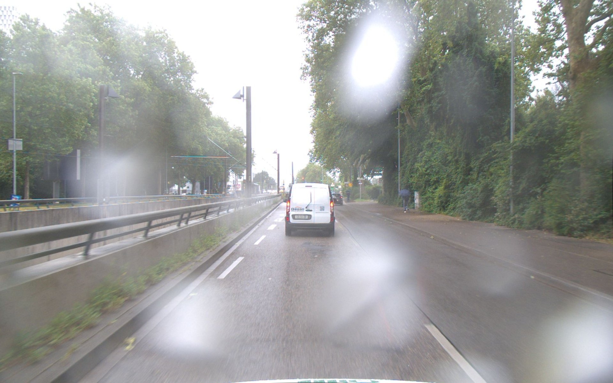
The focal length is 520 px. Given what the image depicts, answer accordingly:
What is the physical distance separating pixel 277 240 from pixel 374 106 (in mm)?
37826

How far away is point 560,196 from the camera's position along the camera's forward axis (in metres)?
17.7

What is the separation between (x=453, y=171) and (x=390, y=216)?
5326 mm

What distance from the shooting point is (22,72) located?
41.3 meters

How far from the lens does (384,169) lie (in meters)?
53.0

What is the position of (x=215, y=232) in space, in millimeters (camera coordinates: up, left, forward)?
(-1173, 2684, 14372)

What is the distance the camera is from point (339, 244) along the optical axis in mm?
14886

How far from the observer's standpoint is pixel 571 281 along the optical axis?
8.88 metres

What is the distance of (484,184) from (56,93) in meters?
38.9

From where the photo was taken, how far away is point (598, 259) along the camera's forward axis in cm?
1138

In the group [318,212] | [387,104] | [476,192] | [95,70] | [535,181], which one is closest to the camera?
[318,212]

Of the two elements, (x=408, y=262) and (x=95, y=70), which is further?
(x=95, y=70)

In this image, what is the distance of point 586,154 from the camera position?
669 inches

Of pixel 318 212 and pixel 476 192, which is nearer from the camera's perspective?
pixel 318 212

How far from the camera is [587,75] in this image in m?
16.7

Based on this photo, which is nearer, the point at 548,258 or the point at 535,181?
the point at 548,258

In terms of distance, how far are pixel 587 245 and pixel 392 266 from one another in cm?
665

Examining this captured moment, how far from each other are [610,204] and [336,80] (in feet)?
99.9

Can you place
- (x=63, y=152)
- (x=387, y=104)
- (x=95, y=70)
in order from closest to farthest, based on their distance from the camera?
1. (x=63, y=152)
2. (x=387, y=104)
3. (x=95, y=70)

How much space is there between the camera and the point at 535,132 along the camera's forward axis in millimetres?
20593

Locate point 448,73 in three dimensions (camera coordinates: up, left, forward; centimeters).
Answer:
(567, -711, 2678)

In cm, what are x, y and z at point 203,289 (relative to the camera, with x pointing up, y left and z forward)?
(-150, 167, 797)

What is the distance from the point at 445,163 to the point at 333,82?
43.5 ft
